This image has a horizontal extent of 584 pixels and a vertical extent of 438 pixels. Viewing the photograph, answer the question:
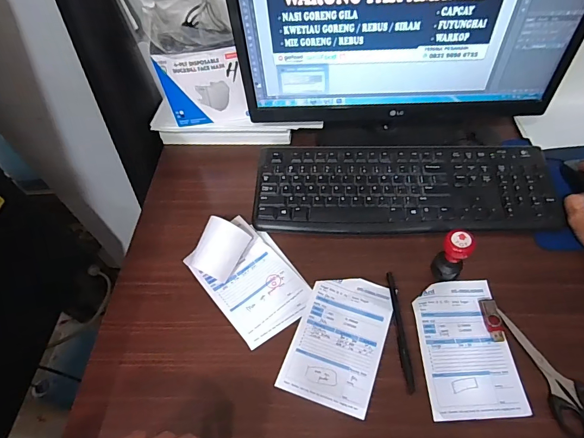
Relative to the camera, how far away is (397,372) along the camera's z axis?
0.40 m

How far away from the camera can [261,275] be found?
1.623 ft

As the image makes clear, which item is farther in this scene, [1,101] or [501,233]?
[1,101]

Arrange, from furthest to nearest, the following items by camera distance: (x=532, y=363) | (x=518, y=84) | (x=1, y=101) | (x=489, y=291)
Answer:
(x=1, y=101) > (x=518, y=84) > (x=489, y=291) > (x=532, y=363)

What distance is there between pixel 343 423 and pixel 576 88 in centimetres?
70.7

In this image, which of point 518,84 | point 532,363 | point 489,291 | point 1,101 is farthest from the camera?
point 1,101

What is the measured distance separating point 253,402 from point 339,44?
0.45m

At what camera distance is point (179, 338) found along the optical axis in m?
0.45

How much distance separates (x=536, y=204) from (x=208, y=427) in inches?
20.41

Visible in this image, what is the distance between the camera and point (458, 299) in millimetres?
448

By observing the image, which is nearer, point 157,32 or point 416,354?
point 416,354

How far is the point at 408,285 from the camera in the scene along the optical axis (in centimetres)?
46.2

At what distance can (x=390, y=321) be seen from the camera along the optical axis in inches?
17.27

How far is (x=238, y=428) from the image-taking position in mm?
384

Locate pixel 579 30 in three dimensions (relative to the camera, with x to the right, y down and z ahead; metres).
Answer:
(0.352, -0.230, 0.441)

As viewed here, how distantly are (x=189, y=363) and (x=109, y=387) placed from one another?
9.4 cm

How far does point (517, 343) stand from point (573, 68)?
0.54 meters

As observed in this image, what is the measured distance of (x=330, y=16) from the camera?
17.91 inches

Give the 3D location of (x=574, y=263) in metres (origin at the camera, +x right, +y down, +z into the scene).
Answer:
(0.384, 0.061, 0.467)

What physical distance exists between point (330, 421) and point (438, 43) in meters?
0.48

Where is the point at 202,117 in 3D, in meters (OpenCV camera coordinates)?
(-0.143, -0.162, 0.611)

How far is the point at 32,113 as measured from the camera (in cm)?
72.4

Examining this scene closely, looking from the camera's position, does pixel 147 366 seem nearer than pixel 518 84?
Yes
